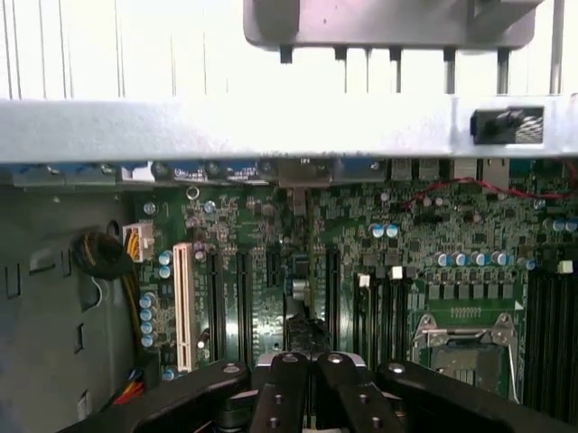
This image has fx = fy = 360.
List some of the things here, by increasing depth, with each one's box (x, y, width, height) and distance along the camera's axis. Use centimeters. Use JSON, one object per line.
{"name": "silver metal bar", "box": [0, 94, 578, 69], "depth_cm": 9.3}
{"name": "gray plastic part", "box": [0, 187, 134, 246], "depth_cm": 17.7}
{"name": "black cable bundle", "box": [71, 232, 63, 49], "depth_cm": 18.9}
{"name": "red wire", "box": [402, 162, 174, 48], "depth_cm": 22.8}
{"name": "white expansion slot", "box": [172, 243, 24, 129], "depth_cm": 23.6}
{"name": "blue silver capacitor", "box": [158, 250, 14, 16], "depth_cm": 24.1}
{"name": "blue silver capacitor", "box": [386, 224, 13, 14], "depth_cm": 24.1}
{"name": "blue silver capacitor", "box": [158, 266, 14, 13], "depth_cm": 24.1}
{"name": "blue silver capacitor", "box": [139, 292, 17, 17], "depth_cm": 24.2}
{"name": "blue silver capacitor", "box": [139, 309, 15, 13], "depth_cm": 24.3}
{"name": "blue silver capacitor", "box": [141, 335, 13, 12], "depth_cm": 24.3}
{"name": "blue silver capacitor", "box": [140, 321, 14, 14], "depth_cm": 24.3}
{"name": "black memory slot", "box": [236, 252, 17, 114], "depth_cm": 24.4}
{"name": "black memory slot", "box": [207, 253, 19, 109], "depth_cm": 24.6}
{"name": "black memory slot", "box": [394, 281, 13, 79], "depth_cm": 24.6}
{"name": "black memory slot", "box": [325, 248, 15, 102], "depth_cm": 24.7}
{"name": "black memory slot", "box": [380, 279, 14, 84], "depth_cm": 24.8}
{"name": "green motherboard", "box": [135, 178, 442, 223], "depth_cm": 24.9}
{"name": "black memory slot", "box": [352, 273, 9, 82], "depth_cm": 24.9}
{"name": "gray plastic part", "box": [243, 0, 301, 49], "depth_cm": 25.0}

